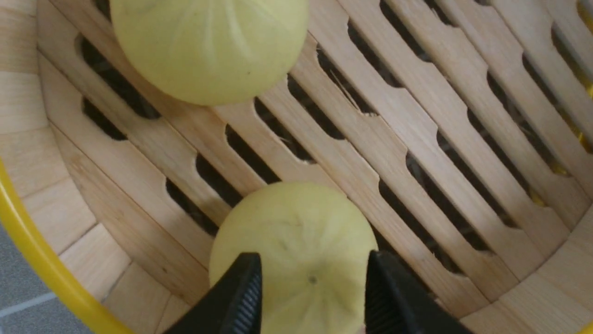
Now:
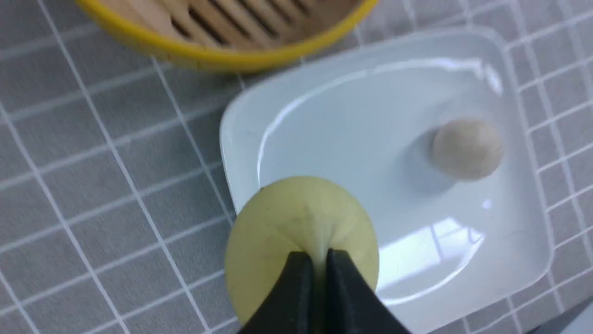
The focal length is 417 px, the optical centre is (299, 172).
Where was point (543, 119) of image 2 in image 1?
out of view
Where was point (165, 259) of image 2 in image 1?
out of view
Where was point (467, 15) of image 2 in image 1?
out of view
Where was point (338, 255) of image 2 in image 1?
on the gripper
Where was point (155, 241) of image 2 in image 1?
out of view
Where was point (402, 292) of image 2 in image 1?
out of view
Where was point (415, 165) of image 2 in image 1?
out of view
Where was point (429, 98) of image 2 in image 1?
out of view
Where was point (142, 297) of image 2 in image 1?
out of view
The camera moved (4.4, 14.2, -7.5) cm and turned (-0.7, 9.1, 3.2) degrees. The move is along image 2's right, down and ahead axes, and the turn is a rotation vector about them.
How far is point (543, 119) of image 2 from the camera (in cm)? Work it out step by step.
In image 1: out of view, so can't triangulate
Depth ≈ 35.6 cm
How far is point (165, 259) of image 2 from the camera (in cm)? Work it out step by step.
In image 1: out of view, so can't triangulate
Depth ≈ 27.9 cm
